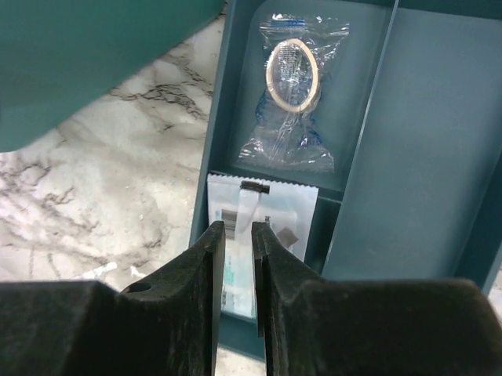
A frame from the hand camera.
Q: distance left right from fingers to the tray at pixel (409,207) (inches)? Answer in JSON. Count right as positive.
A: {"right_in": 3.8}
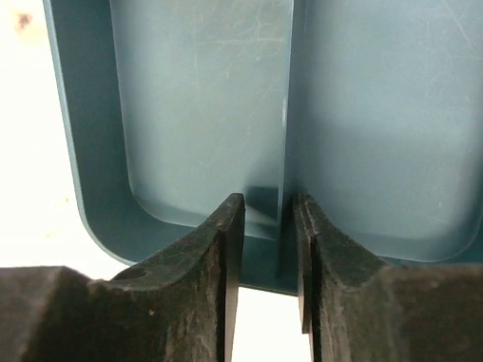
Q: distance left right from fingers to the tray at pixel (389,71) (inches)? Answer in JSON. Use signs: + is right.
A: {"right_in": 1.7}
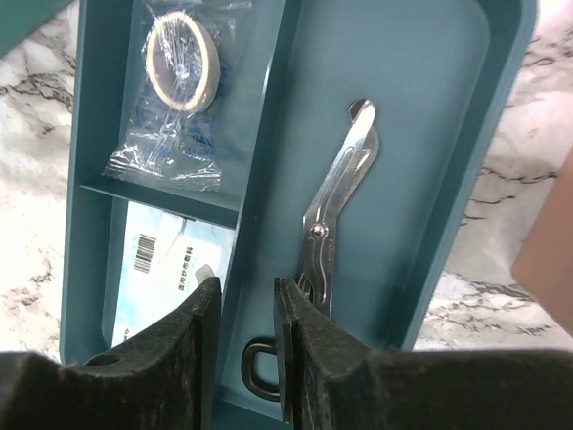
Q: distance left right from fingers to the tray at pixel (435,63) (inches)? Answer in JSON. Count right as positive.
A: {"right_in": 2.8}
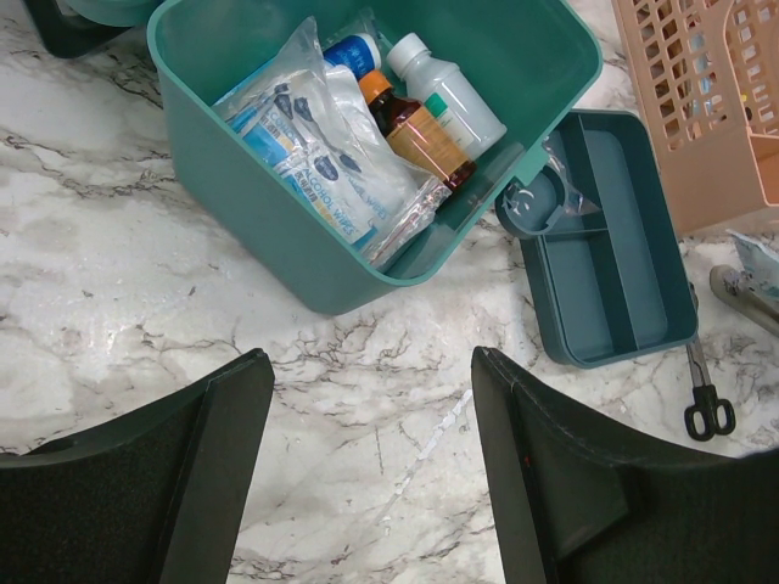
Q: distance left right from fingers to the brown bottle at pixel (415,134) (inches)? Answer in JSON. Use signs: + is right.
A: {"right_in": 0.9}
